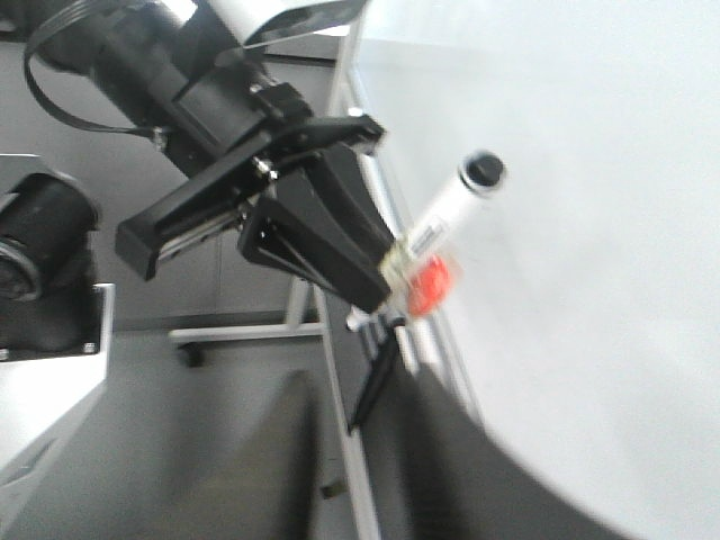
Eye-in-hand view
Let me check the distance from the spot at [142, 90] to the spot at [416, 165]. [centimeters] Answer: 35.9 centimetres
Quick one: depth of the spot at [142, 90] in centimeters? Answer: 25.4 centimetres
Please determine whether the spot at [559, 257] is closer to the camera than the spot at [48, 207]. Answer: yep
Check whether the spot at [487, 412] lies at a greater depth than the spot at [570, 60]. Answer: yep
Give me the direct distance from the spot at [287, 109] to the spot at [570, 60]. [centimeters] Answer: 19.4 centimetres
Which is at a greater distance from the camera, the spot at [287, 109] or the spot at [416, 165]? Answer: the spot at [416, 165]
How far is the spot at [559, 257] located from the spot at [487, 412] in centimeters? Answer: 15.4 centimetres
